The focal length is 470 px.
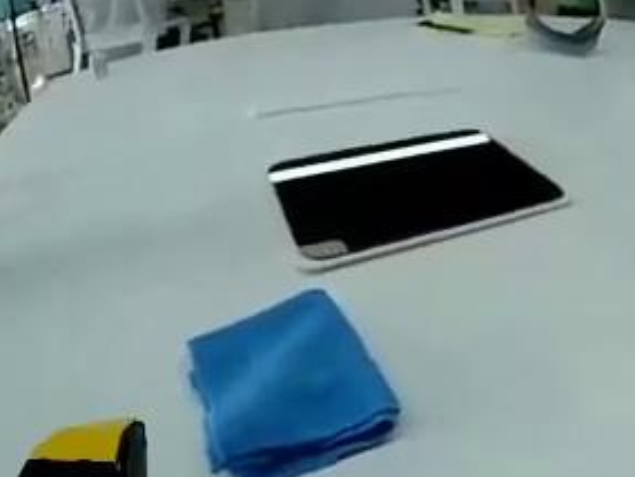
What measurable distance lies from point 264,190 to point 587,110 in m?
0.428

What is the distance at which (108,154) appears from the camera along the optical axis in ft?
1.746

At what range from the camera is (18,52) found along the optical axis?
9.909ft

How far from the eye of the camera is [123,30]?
2.028 metres

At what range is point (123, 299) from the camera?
1.029 ft

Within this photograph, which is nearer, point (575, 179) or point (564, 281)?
point (564, 281)

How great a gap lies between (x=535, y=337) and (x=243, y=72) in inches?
26.26

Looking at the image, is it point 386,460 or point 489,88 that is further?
point 489,88

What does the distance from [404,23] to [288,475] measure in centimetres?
108.6

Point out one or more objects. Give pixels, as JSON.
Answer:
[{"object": "dark mirror", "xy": [417, 190]}]

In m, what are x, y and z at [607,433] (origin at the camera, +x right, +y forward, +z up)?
(0.138, 0.185, -0.099)

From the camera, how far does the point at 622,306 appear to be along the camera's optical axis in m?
0.251

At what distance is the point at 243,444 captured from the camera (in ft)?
0.634

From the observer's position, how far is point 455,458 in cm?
19.4

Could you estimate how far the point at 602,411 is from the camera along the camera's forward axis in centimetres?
19.6

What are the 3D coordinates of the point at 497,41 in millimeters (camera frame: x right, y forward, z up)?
(369, 877, 418)

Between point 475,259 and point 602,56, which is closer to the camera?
point 475,259

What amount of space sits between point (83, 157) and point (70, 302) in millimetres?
290
